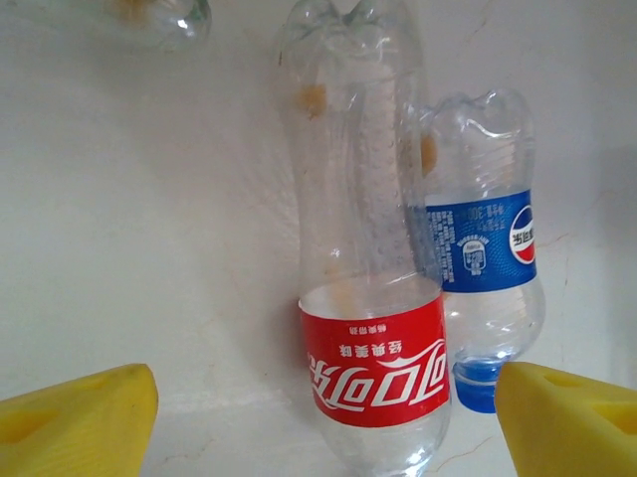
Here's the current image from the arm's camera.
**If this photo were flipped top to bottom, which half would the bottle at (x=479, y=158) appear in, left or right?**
right

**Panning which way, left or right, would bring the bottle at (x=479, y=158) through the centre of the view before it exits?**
right

